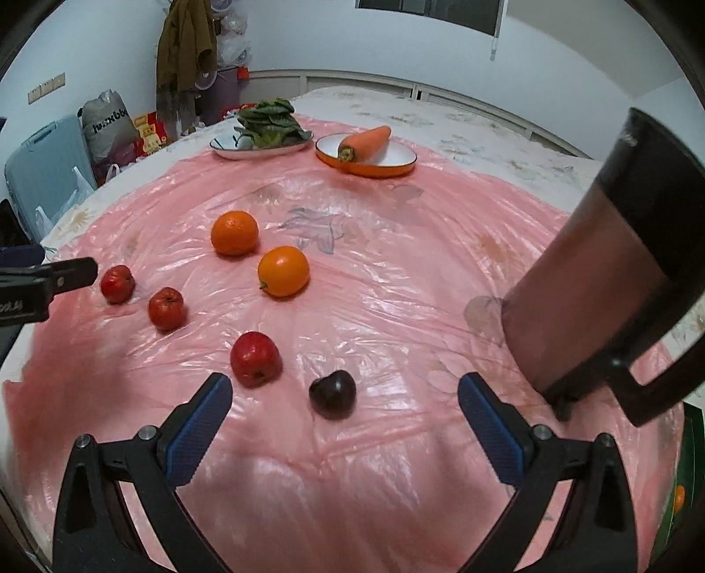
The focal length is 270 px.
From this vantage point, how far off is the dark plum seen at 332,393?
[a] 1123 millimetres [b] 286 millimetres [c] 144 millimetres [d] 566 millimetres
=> [c]
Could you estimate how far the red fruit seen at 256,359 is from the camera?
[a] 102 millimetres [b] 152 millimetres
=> [b]
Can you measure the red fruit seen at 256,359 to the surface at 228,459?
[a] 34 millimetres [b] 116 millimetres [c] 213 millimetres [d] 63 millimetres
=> [d]
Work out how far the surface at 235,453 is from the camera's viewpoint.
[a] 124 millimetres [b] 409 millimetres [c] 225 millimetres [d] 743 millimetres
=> [a]
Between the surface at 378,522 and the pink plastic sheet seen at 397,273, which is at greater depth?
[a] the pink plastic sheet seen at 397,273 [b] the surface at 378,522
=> [a]
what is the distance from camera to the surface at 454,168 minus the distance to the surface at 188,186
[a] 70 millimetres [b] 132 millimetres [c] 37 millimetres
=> [b]
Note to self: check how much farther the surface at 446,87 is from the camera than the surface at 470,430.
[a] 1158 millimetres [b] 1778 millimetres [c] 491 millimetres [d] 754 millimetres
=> [a]
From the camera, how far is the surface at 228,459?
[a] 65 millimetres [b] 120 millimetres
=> [b]
